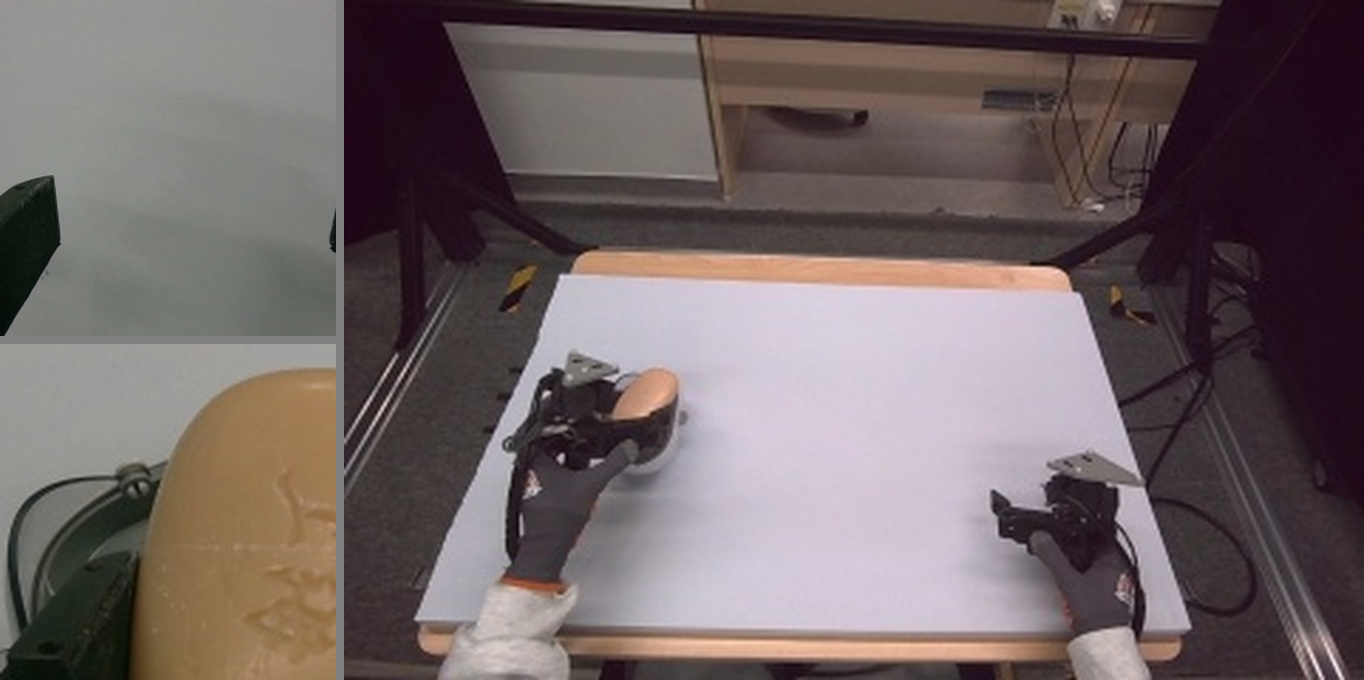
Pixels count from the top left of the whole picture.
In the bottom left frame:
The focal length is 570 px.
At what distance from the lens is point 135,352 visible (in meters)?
0.272

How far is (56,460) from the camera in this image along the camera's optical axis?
0.237m

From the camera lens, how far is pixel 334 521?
0.080m

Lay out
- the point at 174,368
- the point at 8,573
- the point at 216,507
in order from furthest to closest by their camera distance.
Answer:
1. the point at 174,368
2. the point at 8,573
3. the point at 216,507

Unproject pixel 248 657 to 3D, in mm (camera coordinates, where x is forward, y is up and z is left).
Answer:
(75, -20, -11)

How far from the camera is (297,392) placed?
9.4 cm

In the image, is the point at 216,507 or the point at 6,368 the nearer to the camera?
the point at 216,507

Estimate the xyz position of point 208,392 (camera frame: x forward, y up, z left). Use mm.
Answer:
(256, 52, -19)

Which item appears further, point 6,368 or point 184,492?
point 6,368

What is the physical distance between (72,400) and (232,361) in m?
0.074

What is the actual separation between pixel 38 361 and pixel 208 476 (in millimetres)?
202

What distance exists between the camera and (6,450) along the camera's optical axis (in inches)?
9.51

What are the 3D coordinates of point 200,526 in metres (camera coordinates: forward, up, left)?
(0.086, -0.002, -0.005)

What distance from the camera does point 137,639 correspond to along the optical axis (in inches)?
3.37

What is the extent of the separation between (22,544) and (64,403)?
0.241 ft

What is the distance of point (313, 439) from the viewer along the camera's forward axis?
88 mm

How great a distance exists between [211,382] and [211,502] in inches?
7.14

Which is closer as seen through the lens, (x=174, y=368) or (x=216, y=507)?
(x=216, y=507)

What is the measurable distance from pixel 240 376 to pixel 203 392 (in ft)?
0.064

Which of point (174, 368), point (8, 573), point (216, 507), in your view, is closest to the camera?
point (216, 507)

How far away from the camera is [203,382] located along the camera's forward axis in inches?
10.20

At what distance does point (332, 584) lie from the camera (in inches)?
3.01

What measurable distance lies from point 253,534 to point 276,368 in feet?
0.644
